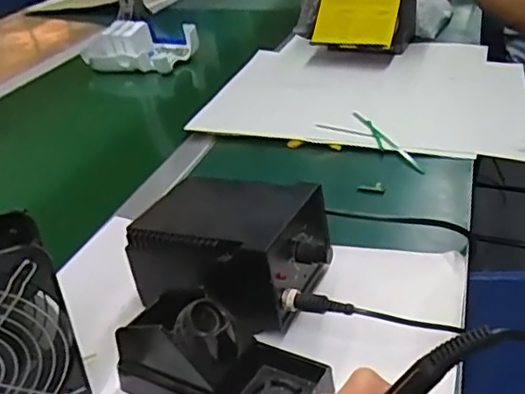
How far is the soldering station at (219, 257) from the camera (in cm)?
53.1
